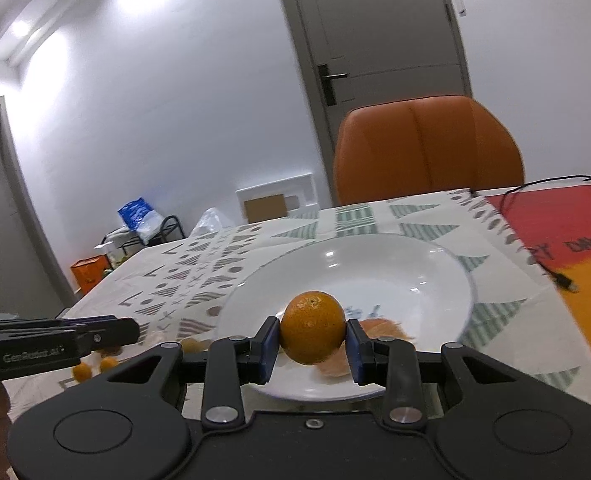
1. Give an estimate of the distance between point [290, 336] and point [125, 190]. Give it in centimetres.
227.3 cm
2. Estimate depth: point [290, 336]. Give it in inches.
5.0 in
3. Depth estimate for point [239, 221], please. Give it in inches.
76.3 in
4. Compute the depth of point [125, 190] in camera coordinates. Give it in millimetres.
2000 mm
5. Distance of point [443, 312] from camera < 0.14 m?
no
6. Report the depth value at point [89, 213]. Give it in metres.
2.133 m
